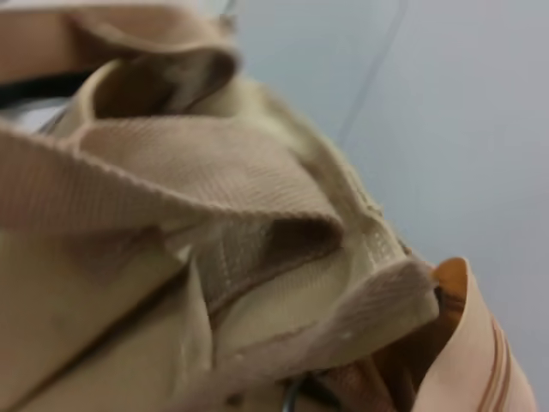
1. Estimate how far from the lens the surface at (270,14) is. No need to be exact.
936 millimeters.
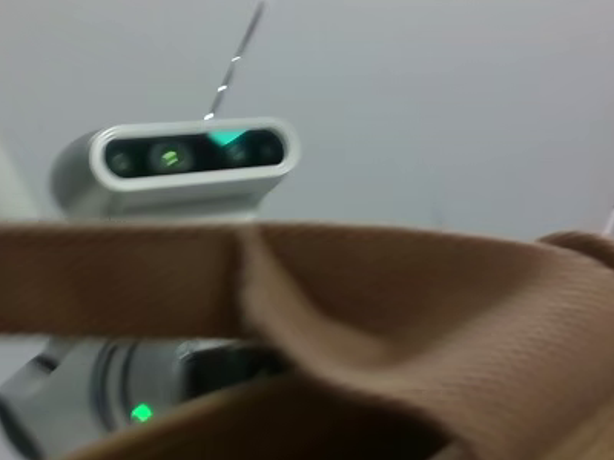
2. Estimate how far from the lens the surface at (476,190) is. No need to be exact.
890 millimeters.
